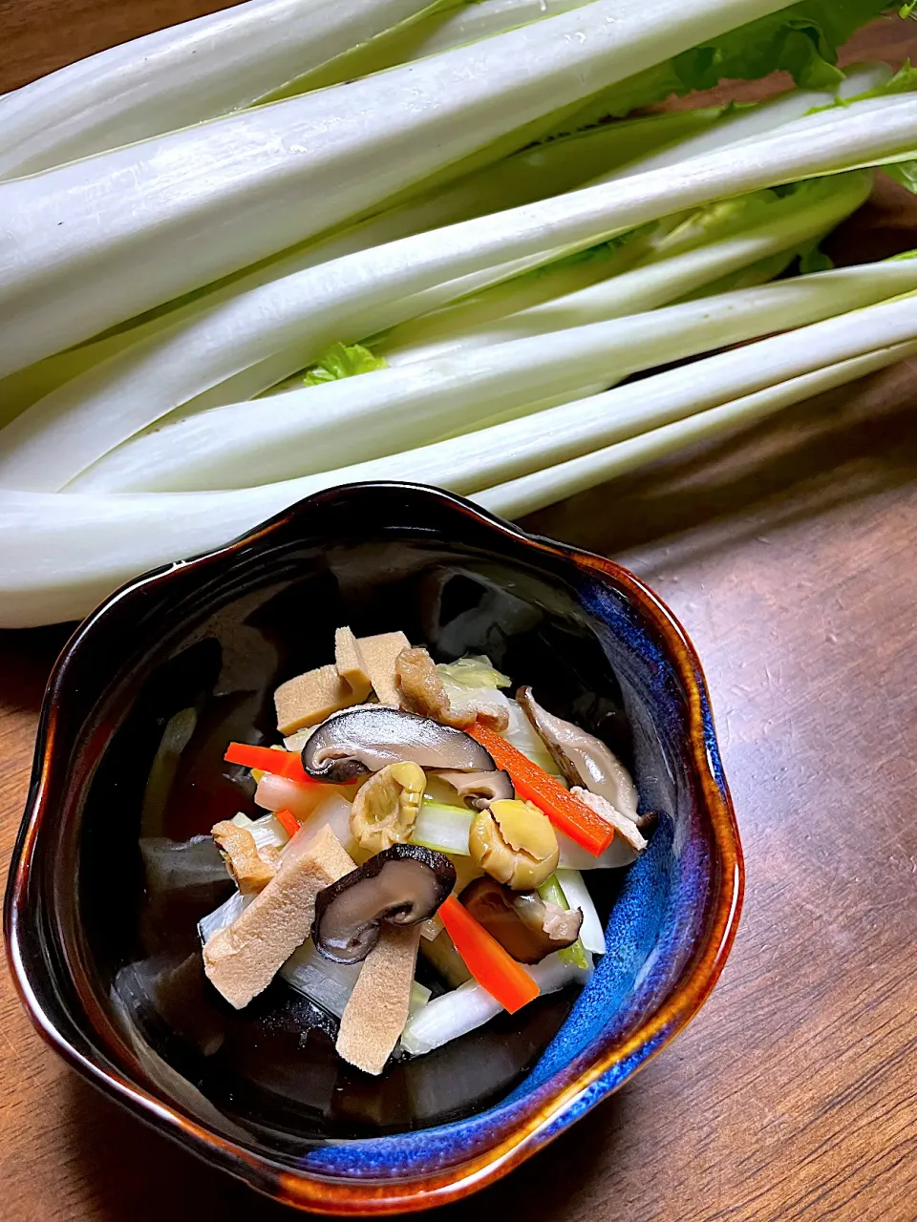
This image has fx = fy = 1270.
<question>How wide does the yellow-green round nut at (x=388, y=807) measure? (Unit: cm) Digits only.</question>
<answer>1.2</answer>
<question>Edge to edge, how wide is the sliced shiitake mushroom at (x=388, y=745)? (Unit: cm) Digits only.</question>
<answer>1.2</answer>
<question>will need to grip the beige tofu slice at (x=275, y=917), how wide is it
(Unit: cm) Digits only.</question>
<answer>1.2</answer>
